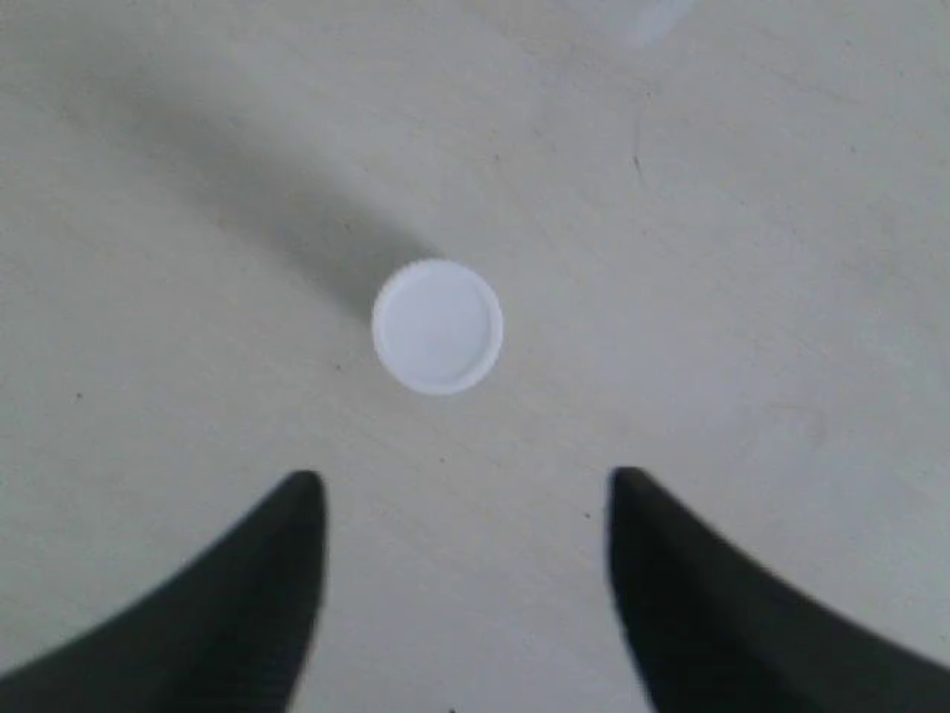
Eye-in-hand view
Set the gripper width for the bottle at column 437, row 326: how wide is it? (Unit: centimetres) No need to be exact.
4 centimetres

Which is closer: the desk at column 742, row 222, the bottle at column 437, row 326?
the bottle

